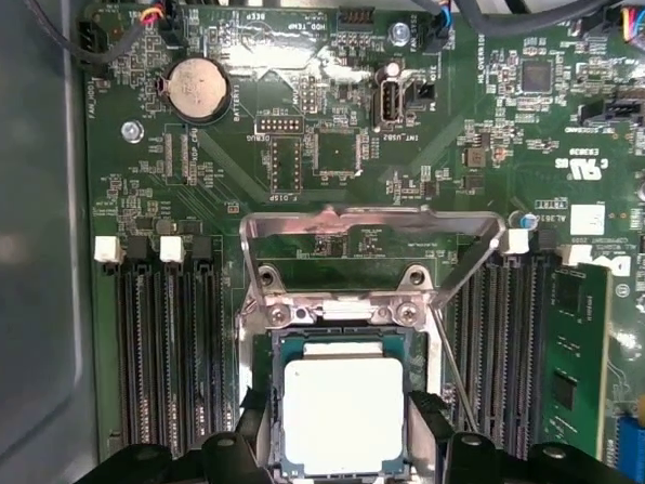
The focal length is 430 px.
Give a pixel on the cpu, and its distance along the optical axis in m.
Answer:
(344, 415), 0.154 m

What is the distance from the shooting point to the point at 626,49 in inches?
6.37

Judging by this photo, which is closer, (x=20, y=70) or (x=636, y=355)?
(x=20, y=70)

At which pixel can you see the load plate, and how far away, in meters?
(371, 226), 0.162 meters

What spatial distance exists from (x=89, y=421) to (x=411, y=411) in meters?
0.117

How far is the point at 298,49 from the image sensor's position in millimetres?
153

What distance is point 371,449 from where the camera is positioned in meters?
0.157

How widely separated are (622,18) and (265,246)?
145 mm

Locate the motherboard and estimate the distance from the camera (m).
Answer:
(329, 149), 0.157 m

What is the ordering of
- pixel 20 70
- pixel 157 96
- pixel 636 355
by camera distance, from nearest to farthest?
pixel 20 70 < pixel 157 96 < pixel 636 355

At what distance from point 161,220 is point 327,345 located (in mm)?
75

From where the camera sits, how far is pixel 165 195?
0.154 metres

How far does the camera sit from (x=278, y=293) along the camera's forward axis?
158 mm

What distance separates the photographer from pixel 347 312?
155 millimetres

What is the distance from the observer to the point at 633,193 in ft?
0.546

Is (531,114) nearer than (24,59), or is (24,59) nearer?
(24,59)

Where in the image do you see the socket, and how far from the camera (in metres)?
(344, 306), 0.155 metres

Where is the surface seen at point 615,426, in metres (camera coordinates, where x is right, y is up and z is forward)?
(0.118, -0.074, 0.173)

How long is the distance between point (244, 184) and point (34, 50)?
7.4cm

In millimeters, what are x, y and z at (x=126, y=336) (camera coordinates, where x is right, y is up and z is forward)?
(-72, -34, 154)

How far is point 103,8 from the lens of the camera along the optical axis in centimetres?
14.8
